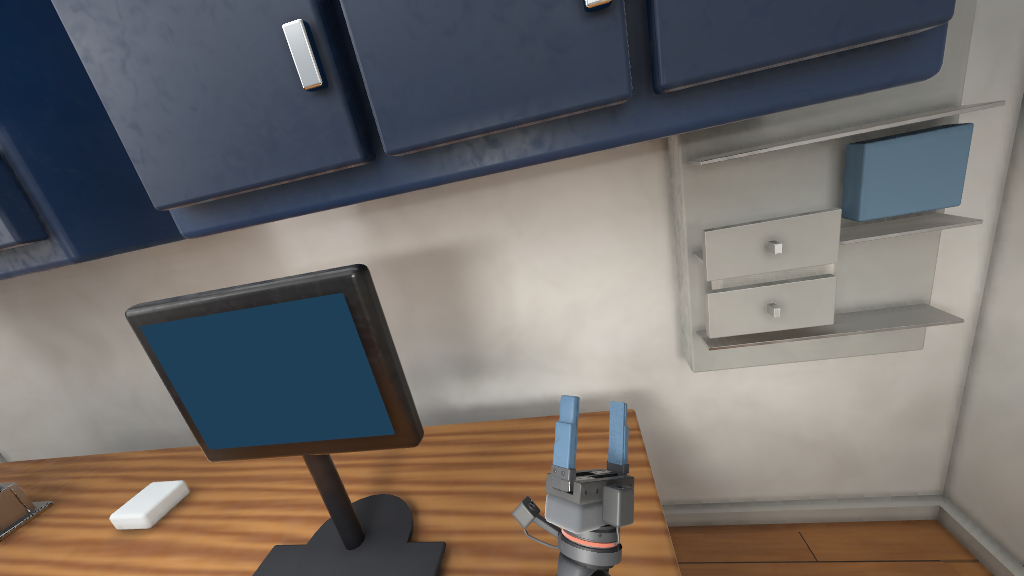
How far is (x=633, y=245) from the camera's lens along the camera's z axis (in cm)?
140.0

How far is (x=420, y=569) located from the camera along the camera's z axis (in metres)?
0.82

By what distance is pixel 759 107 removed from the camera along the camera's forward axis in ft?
2.05

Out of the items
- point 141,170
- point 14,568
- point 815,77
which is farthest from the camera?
point 14,568

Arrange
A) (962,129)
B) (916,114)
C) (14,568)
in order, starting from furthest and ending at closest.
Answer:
(14,568) → (916,114) → (962,129)

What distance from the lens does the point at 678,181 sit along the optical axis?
1.22 m

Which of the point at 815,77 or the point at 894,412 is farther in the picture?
the point at 894,412

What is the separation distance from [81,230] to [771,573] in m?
2.58

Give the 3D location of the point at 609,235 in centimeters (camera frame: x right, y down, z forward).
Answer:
(36.8, -19.8, 139.9)

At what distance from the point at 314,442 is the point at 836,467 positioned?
2.05 metres

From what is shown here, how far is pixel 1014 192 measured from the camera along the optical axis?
116.1 cm

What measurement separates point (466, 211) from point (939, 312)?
1582 mm

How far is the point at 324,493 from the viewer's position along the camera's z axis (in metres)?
0.84

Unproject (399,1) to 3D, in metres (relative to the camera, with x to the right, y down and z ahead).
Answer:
(-0.178, -0.454, 0.588)

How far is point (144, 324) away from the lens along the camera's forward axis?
2.445 feet

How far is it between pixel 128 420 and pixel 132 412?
78 millimetres

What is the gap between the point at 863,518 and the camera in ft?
5.30

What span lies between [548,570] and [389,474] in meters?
0.59

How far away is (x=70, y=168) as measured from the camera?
0.94 m

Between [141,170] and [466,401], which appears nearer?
[141,170]

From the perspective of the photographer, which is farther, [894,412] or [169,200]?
[894,412]

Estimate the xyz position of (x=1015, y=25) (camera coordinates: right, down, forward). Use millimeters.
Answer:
(1431, -746, 1053)

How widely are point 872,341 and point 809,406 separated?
1.271 ft
